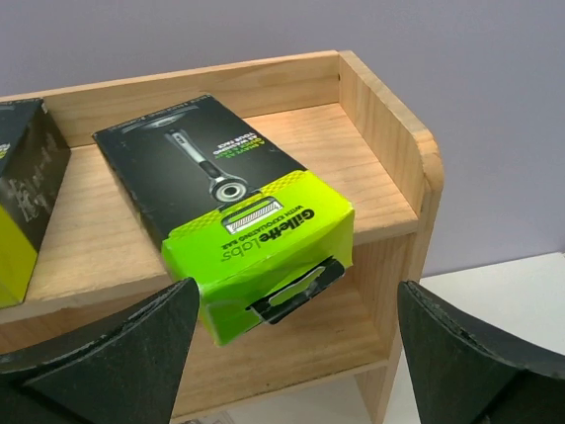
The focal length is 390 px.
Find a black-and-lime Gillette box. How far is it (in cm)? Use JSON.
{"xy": [238, 217], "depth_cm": 21.5}
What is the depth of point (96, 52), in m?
0.404
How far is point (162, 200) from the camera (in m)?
0.227
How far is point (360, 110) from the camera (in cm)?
35.9
